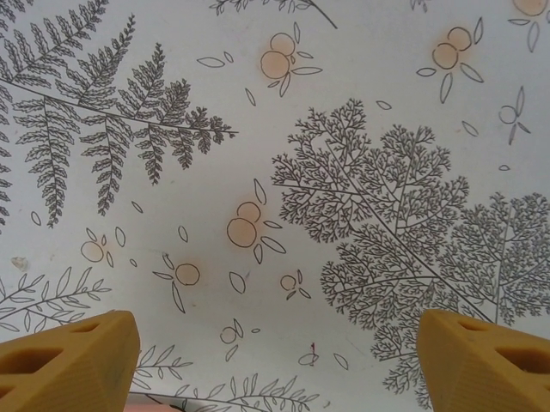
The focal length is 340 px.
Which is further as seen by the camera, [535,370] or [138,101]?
[138,101]

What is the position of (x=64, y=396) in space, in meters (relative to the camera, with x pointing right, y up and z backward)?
(-0.040, -0.037, -0.064)

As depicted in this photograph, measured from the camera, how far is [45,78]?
0.115m

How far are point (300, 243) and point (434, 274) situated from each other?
0.168 feet

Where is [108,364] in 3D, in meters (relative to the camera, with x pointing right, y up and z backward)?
(-0.040, -0.038, -0.080)

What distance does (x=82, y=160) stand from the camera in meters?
0.116

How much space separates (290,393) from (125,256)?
7.8 centimetres

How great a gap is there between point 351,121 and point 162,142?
67 millimetres

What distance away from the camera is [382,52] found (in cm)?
12.0

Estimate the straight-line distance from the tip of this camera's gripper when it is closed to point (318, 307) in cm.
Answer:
3.3

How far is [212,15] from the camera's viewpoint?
4.59 inches

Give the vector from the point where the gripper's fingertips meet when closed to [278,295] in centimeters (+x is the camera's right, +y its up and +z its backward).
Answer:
(0.0, 0.2, -2.8)

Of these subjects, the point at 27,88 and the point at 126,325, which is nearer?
the point at 126,325

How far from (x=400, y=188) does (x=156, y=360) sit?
107 mm

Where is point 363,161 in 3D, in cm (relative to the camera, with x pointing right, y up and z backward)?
(3.1, 1.6, -12.1)

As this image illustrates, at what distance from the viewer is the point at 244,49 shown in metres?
0.117

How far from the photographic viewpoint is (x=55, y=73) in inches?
4.52

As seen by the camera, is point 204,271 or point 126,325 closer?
point 126,325

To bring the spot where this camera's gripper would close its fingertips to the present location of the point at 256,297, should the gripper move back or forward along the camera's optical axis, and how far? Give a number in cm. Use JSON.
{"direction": "forward", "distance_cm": 2.8}

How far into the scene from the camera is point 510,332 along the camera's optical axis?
0.252ft

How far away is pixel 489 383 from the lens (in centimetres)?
6.5

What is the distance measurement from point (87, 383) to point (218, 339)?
55mm

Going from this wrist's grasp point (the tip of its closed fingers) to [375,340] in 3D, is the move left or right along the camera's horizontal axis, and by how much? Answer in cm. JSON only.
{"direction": "right", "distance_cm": 3.6}

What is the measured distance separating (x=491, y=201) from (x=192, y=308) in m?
0.116

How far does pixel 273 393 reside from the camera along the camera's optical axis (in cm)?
12.3
